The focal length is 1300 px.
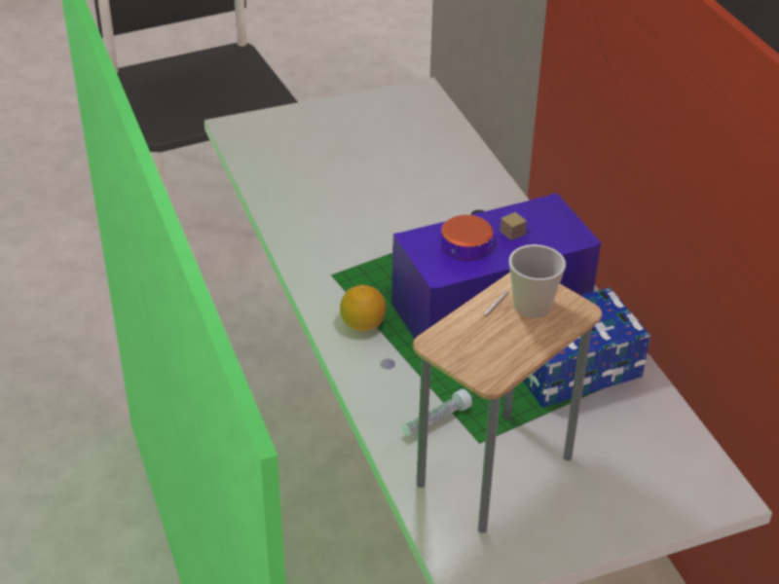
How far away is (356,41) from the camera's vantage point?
468.5 centimetres

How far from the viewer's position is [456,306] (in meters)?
2.12

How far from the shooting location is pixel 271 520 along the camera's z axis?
4.980 feet

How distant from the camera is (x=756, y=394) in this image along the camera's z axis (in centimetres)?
241.6

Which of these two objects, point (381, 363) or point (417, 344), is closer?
point (417, 344)

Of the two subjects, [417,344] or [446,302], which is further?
[446,302]

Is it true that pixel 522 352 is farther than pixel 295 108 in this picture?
No

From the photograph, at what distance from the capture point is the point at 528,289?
177.4 centimetres

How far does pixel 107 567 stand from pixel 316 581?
1.525 feet

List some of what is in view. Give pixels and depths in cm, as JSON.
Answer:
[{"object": "cup", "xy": [535, 279], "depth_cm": 175.6}, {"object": "bolt", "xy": [441, 411], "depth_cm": 205.3}]

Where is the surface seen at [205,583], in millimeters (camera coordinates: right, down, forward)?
(-328, 522, 2329)

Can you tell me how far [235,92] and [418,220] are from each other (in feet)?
4.03

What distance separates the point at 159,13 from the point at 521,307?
209.0 centimetres

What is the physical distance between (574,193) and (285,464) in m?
0.94

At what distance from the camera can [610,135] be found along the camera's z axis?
273.6 centimetres

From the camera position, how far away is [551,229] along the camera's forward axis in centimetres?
220.0

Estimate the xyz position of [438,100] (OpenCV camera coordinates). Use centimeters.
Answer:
(10.6, -41.2, 280.5)

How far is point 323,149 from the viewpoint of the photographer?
2656mm
